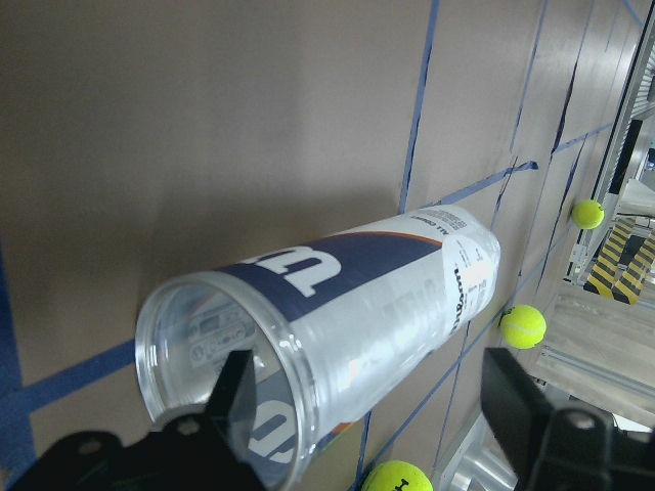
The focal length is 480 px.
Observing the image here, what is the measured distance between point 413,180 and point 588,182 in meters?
1.006

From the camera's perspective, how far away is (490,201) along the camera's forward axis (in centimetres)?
49.9

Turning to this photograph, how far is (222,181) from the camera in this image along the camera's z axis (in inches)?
7.20

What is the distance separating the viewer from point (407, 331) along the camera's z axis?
0.613ft

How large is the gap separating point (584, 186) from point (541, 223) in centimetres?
42.1

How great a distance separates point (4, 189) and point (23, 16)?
43mm

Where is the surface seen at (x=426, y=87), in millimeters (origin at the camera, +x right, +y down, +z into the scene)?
(57, -98, 300)

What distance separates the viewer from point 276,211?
8.46 inches

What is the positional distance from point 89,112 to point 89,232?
3.6 centimetres

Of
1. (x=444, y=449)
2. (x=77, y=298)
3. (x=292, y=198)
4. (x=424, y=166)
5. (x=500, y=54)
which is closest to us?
(x=77, y=298)

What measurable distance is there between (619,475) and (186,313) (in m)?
0.144

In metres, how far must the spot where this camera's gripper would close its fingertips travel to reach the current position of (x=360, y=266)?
0.038

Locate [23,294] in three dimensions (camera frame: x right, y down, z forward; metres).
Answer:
(-0.088, 0.014, 0.134)

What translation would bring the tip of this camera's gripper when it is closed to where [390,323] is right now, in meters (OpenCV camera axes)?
(0.009, -0.009, 0.018)

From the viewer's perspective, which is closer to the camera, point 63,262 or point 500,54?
point 63,262

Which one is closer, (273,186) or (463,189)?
(273,186)

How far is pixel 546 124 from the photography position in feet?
1.977

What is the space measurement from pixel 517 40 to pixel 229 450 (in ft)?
1.415

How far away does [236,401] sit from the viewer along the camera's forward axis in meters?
0.117

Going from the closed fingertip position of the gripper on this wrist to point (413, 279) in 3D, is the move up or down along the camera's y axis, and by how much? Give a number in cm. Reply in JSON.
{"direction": "up", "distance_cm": 2.4}

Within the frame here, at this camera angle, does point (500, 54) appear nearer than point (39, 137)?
No

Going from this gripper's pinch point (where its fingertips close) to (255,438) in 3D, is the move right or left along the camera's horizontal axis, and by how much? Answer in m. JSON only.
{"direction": "left", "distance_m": 0.037}

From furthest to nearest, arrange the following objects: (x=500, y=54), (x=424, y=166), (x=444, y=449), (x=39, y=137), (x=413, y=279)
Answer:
(x=444, y=449), (x=500, y=54), (x=424, y=166), (x=413, y=279), (x=39, y=137)

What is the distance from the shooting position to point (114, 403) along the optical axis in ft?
0.565

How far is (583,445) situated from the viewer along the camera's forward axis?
0.307 feet

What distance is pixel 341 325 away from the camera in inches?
6.09

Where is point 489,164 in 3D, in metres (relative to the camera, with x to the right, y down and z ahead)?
(0.147, -0.076, 0.457)
